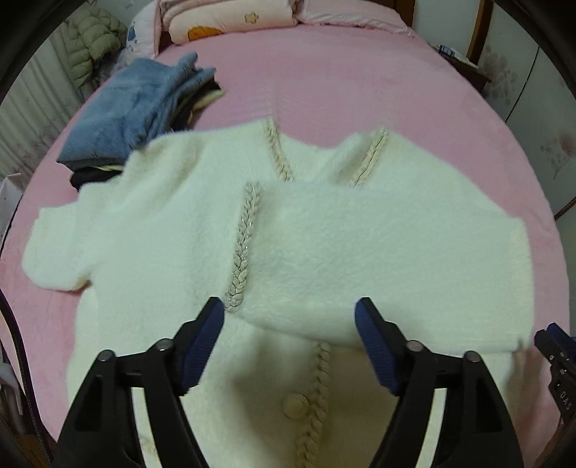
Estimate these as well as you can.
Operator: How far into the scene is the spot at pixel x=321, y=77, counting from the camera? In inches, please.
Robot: About 14.1 in from the camera.
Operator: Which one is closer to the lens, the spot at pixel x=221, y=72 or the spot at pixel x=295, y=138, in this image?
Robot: It looks like the spot at pixel x=295, y=138 is nearer.
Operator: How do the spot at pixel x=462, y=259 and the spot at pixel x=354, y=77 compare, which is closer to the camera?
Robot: The closer one is the spot at pixel x=462, y=259.
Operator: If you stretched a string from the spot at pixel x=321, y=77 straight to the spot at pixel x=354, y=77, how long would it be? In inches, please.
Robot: roughly 2.8 in
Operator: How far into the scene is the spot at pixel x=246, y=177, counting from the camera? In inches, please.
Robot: The camera is 9.7 in from the spot at pixel x=246, y=177.
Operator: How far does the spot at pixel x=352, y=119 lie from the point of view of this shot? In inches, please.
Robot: Approximately 11.3 in.
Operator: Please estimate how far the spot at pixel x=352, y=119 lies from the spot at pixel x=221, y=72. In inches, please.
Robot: Around 14.7 in, point to point.
